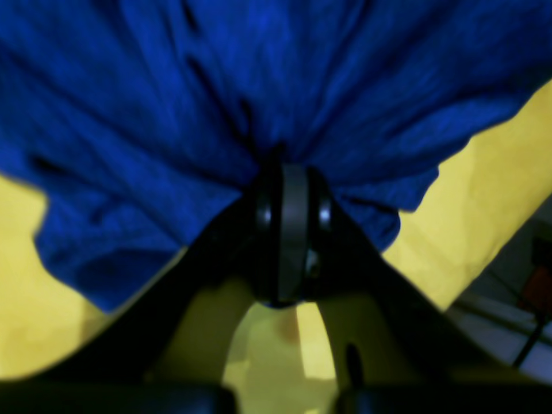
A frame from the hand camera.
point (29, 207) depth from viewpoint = 98 mm
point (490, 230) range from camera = 158 mm
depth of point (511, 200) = 160 mm
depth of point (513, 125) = 155 mm
